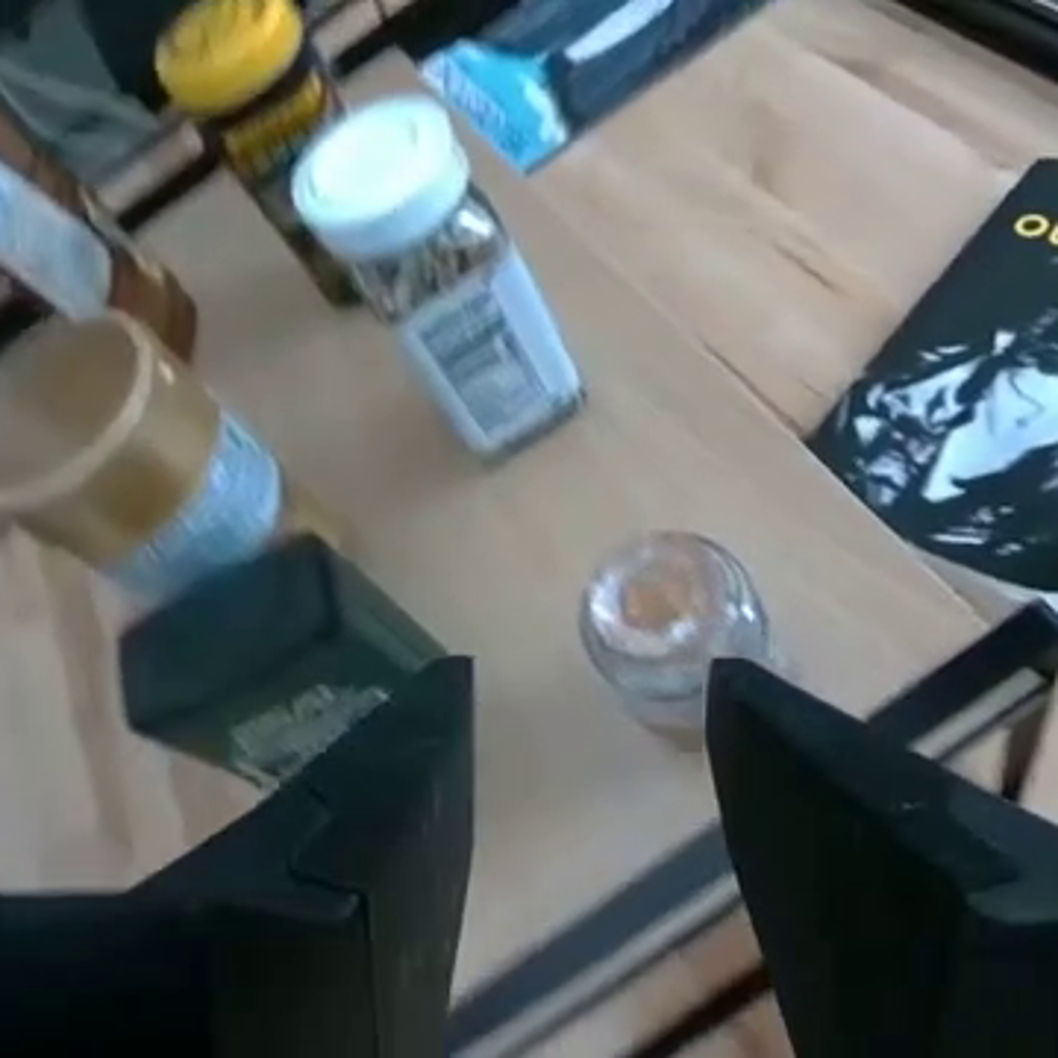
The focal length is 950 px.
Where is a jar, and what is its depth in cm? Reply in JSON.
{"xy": [395, 210], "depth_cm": 23.3}
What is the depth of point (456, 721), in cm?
8.7
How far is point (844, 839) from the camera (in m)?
0.07
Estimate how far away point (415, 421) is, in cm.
34.2
